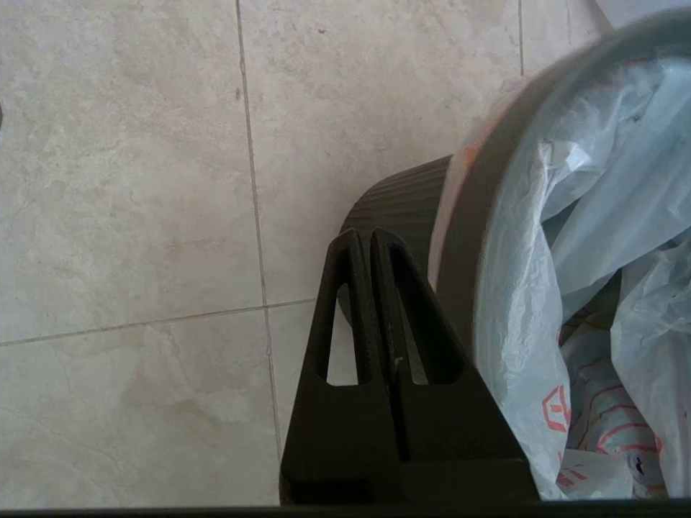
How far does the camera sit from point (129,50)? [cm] About 38.8 centimeters.
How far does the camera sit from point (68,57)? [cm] About 37.2 centimeters.
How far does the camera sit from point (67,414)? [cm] About 38.8 centimeters.
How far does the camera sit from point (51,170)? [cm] About 37.3 centimeters.
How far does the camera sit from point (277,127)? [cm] About 43.8 centimeters.
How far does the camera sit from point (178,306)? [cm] About 41.6 centimeters.
